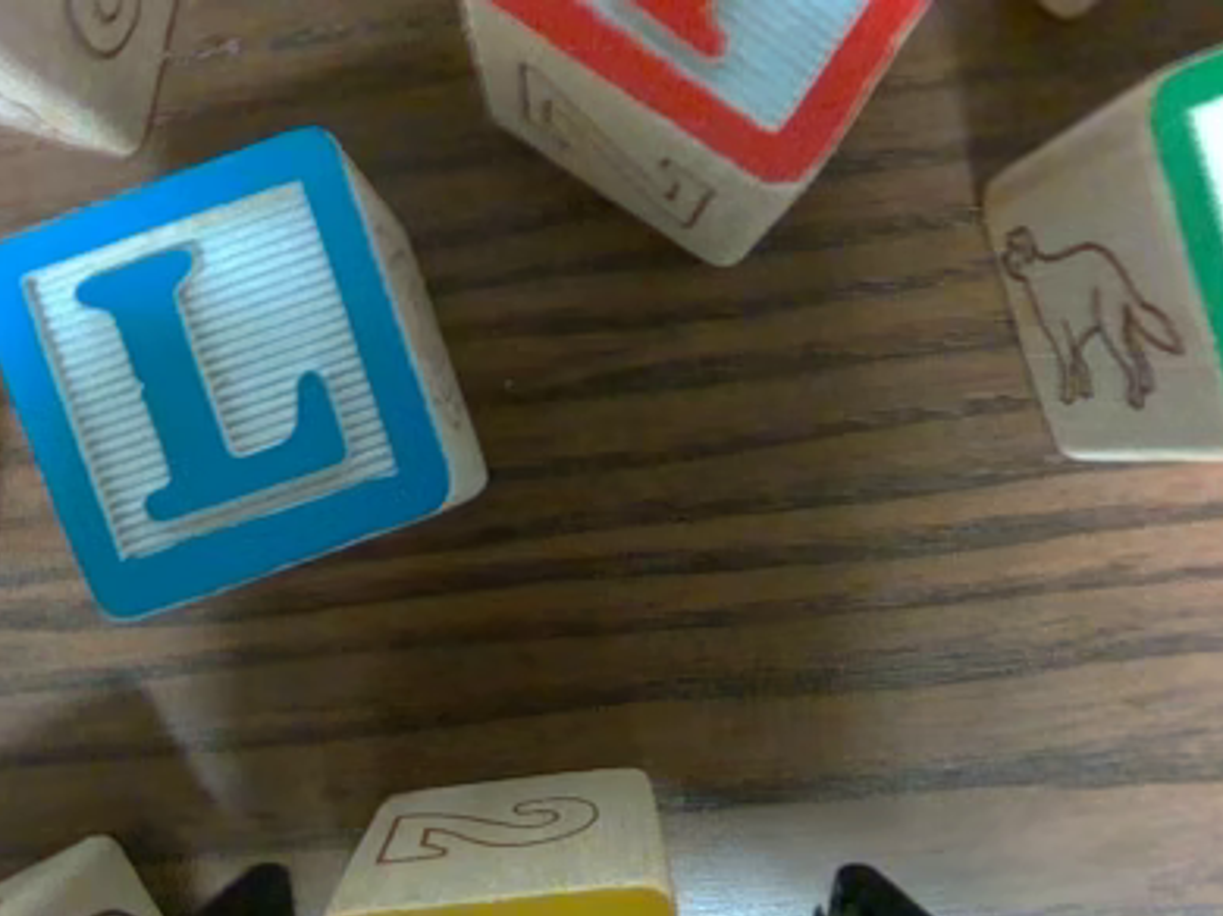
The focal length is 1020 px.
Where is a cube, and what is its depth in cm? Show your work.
Location: (211, 327)
Edge pixels: (159, 184), (296, 562)
Size in pixels = sqrt((296 - 159)^2 + (562 - 184)^2) = 402 px
True size: about 3.0 cm
Depth = focal length * true size / size in pixels = 1020 * 3.0 / 402 = 7.6 cm
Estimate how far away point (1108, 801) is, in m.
0.11
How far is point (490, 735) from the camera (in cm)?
11.0
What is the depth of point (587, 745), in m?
0.11
